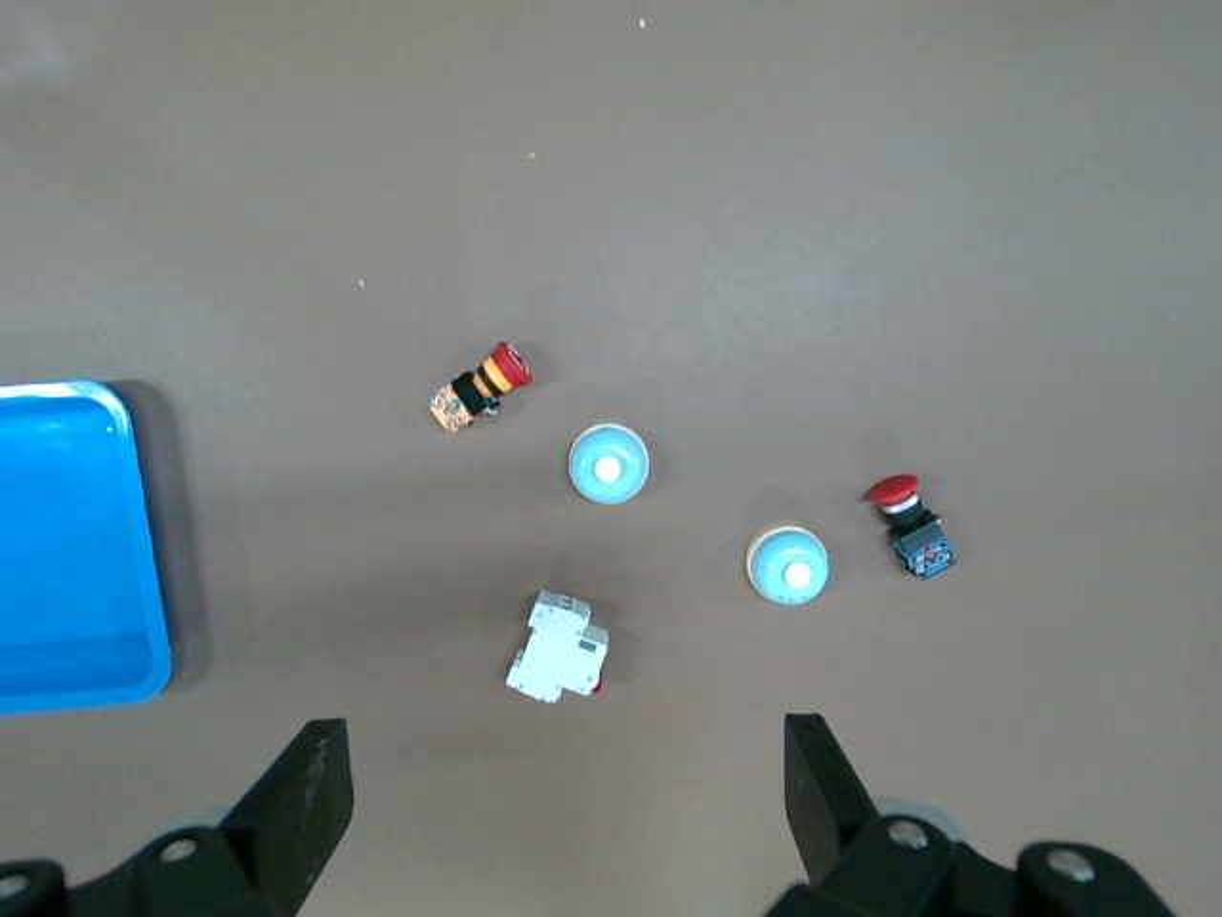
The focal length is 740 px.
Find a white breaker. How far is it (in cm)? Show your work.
Location: (562, 658)
Edge pixels: (546, 700), (583, 600)
Span in pixels = sqrt((583 - 546)**2 + (700 - 600)**2) = 107 px
Actual span ~ 8.4 cm
Distance from the camera = focal length * actual span / span in pixels = 740 * 8.4 / 107 = 58.1 cm
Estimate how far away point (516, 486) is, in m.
0.602
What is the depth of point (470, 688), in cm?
62.4
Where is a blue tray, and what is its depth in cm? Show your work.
Location: (83, 616)
Edge pixels: (84, 381), (84, 705)
Span in pixels = 705 - 381 = 324 px
Actual span ~ 26.5 cm
Distance from the camera = focal length * actual span / span in pixels = 740 * 26.5 / 324 = 60.5 cm
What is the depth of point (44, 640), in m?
0.619
